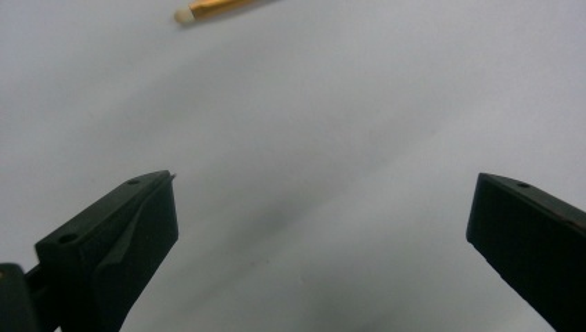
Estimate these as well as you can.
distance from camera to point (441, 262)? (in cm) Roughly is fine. 16 centimetres
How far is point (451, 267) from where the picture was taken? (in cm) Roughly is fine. 16 centimetres
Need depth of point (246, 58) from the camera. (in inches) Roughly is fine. 6 inches
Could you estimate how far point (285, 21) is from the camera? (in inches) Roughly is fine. 6 inches
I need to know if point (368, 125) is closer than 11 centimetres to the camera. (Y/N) N
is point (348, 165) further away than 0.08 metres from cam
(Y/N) Y
